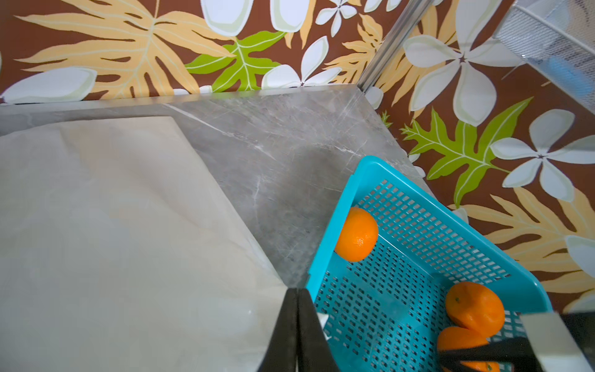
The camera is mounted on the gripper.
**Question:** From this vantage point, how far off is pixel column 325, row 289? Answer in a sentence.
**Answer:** It's about 0.300 m away.

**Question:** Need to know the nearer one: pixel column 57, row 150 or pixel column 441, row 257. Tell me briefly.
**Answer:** Looks like pixel column 57, row 150.

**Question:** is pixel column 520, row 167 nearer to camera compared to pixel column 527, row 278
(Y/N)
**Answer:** N

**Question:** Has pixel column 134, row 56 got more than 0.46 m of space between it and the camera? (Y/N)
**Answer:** N

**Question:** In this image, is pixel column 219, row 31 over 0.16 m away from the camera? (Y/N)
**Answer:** Y

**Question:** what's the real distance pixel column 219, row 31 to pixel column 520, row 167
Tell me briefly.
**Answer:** About 0.604 m apart.

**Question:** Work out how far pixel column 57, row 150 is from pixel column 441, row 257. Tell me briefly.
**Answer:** Best guess: 0.581 m.

